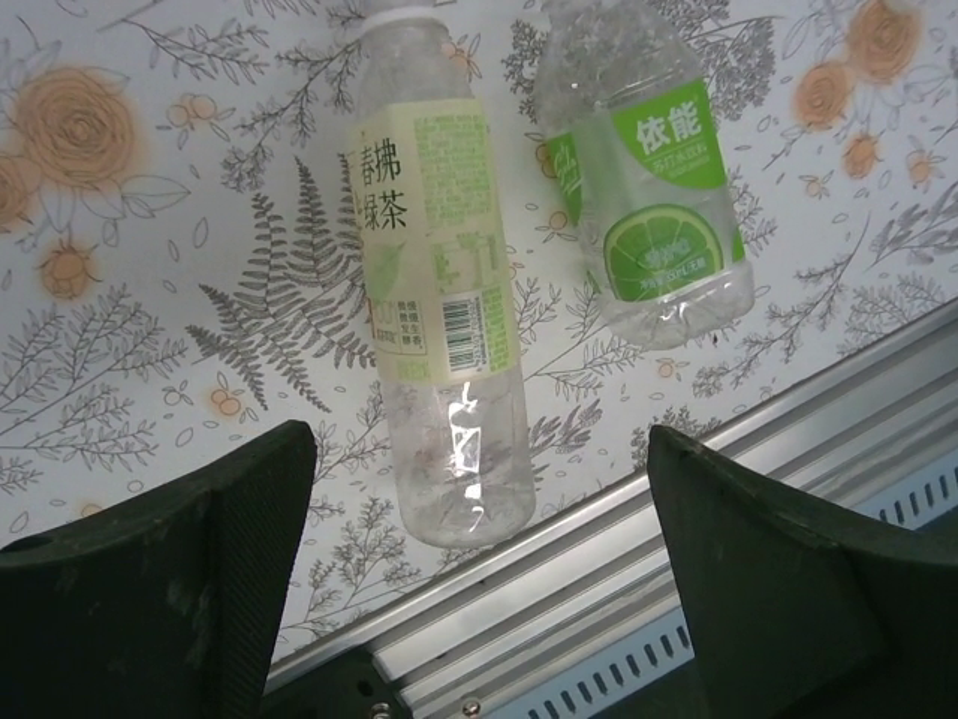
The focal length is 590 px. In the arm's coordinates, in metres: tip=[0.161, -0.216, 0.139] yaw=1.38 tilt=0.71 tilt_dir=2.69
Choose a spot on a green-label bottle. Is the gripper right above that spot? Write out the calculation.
Green-label bottle: pixel (660, 210)
Spot straight below the gripper: (439, 378)
Offset right in the image ≈ 0.086 m
Offset up in the image ≈ 0.061 m
Image right, in the arm's axes = (cos(yaw), sin(yaw)) = (cos(1.38), sin(1.38)) = (0.190, 0.982)
Image up, in the arm's axes = (-sin(yaw), cos(yaw)) = (-0.982, 0.190)
Move = offset right × image right + offset up × image up = 0.086 × (0.190, 0.982) + 0.061 × (-0.982, 0.190) = (-0.044, 0.096) m
Target = tip + move = (0.161, -0.216) + (-0.044, 0.096) = (0.117, -0.120) m
Length of the move = √((-0.044)² + 0.096²) = 0.106 m
Lined up (within 0.02 m)? 0.106 ≥ 0.02, so no
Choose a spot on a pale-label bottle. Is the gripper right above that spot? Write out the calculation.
Pale-label bottle: pixel (442, 285)
Spot straight below the gripper: (439, 378)
Offset right in the image ≈ 0.000 m
Offset up in the image ≈ 0.035 m
Image right, in the arm's axes = (cos(yaw), sin(yaw)) = (cos(1.38), sin(1.38)) = (0.190, 0.982)
Image up, in the arm's axes = (-sin(yaw), cos(yaw)) = (-0.982, 0.190)
Move = offset right × image right + offset up × image up = 0.000 × (0.190, 0.982) + 0.035 × (-0.982, 0.190) = (-0.034, 0.007) m
Target = tip + move = (0.161, -0.216) + (-0.034, 0.007) = (0.127, -0.209) m
Length of the move = √((-0.034)² + 0.007²) = 0.035 m
Lined up (within 0.02 m)? 0.035 ≥ 0.02, so no
